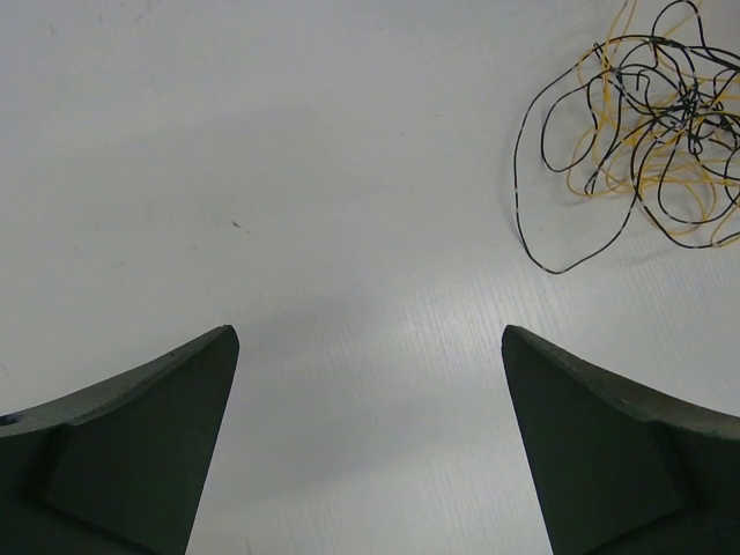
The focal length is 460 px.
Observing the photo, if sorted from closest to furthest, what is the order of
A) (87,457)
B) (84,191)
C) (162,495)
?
(87,457)
(162,495)
(84,191)

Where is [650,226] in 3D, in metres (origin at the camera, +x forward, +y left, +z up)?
(0.320, -0.197, 0.042)

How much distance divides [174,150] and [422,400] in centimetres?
25.0

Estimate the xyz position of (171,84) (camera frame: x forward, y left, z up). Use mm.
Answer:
(332, 149, 148)

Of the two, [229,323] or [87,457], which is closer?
[87,457]

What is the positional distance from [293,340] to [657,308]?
253mm

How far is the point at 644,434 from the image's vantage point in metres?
0.07

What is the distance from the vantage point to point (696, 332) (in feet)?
1.02

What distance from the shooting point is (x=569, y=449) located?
3.93 inches

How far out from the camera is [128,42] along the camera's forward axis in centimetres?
33.7

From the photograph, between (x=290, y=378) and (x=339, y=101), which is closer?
(x=290, y=378)

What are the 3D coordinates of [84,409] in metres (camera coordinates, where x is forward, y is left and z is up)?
(0.080, 0.051, -0.022)

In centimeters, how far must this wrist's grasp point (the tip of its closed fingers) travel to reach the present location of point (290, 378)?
17.1

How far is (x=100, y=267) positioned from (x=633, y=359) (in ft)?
1.23

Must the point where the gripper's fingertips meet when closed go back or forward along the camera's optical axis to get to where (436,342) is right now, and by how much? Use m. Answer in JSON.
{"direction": "forward", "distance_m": 0.159}

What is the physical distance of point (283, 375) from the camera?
0.31 metres

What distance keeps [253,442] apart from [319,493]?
0.180 ft

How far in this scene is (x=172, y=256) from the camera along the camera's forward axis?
0.32 metres

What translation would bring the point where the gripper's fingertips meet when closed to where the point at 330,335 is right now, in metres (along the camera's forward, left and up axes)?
(0.160, 0.027, -0.018)

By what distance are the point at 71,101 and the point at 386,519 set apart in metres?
0.37

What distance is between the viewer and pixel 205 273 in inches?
12.39

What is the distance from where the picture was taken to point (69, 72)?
334mm

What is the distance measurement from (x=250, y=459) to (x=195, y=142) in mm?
225

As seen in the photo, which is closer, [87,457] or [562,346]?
[87,457]

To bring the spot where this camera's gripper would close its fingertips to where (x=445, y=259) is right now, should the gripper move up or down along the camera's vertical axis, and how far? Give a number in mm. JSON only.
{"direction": "up", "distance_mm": 35}

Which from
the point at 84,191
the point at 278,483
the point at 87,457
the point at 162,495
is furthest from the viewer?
the point at 84,191

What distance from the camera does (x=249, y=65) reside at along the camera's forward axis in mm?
334
